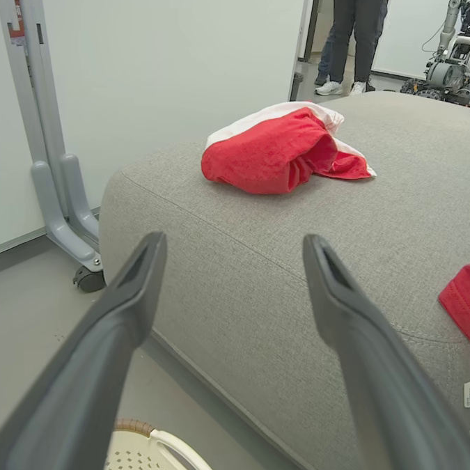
From where this photo was taken, how far away is the cream perforated basket at (151, 460)? Roughly is fine.
approximately 38 centimetres
How long is the cloth at (278, 147), measured along its longest visible side? Roughly is fine.
approximately 16 centimetres
